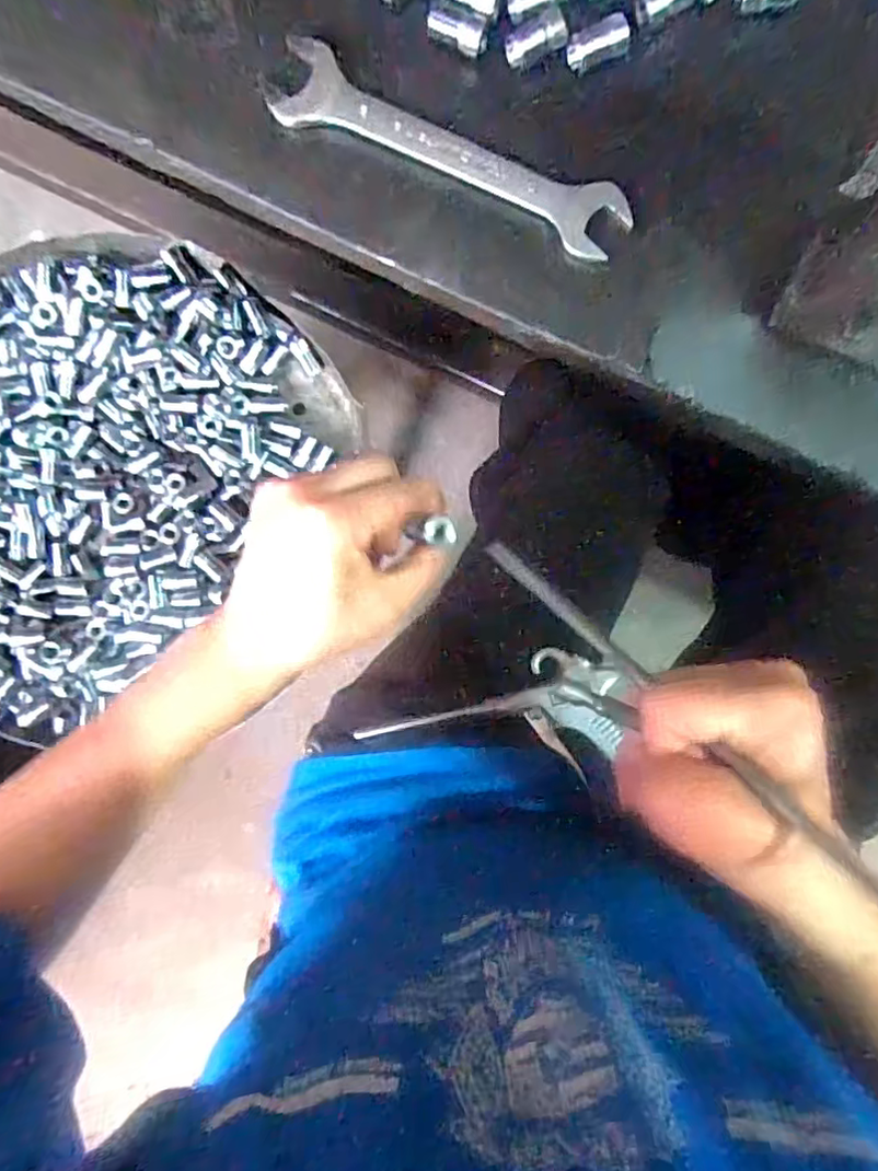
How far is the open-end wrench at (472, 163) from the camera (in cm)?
30.8
